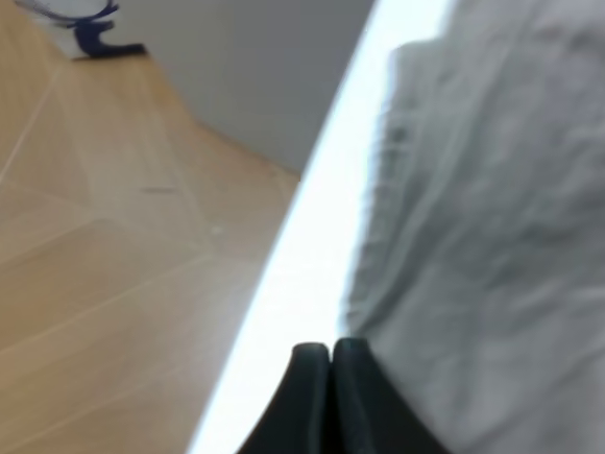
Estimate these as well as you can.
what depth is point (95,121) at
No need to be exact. around 68 cm
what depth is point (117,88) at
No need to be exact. around 69 cm
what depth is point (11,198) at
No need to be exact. around 66 cm
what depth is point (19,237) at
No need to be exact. around 65 cm
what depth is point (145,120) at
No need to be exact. around 67 cm
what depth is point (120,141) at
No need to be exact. around 66 cm
